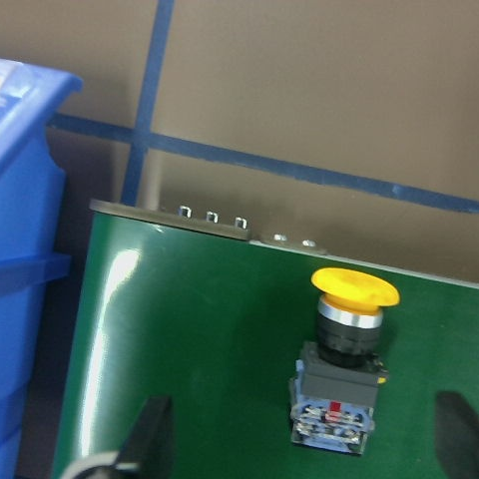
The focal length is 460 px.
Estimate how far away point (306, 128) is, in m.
0.298
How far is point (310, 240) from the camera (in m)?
0.297
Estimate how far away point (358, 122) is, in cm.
29.7
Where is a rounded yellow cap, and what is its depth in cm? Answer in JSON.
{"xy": [355, 291], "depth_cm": 21.8}
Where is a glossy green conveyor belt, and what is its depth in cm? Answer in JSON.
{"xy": [198, 318], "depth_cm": 23.6}
